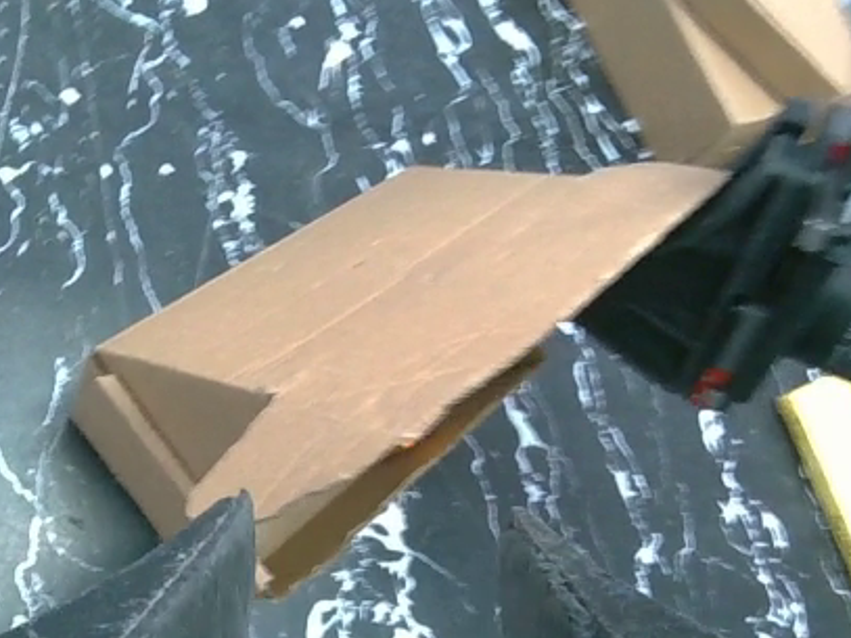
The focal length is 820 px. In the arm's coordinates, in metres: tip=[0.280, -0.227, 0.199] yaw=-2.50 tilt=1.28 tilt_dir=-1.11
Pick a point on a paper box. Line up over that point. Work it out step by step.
Paper box: at (306, 381)
Spot straight below the gripper: (118, 623)
Offset right in the picture ≈ 0.012 m
Offset up in the picture ≈ 0.051 m
Picture right, in the arm's axes = (cos(yaw), sin(yaw)) = (cos(-2.50), sin(-2.50)) = (-0.801, -0.598)
Picture up, in the arm's axes = (-sin(yaw), cos(yaw)) = (0.598, -0.801)
Move = offset right × picture right + offset up × picture up = 0.012 × (-0.801, -0.598) + 0.051 × (0.598, -0.801) = (0.021, -0.048) m
Target = tip + move = (0.280, -0.227) + (0.021, -0.048) = (0.301, -0.275) m
Distance to move = √(0.021² + (-0.048)²) = 0.052 m
Lined up to begin with (within 0.02 m)? 0.052 ≥ 0.02, so no
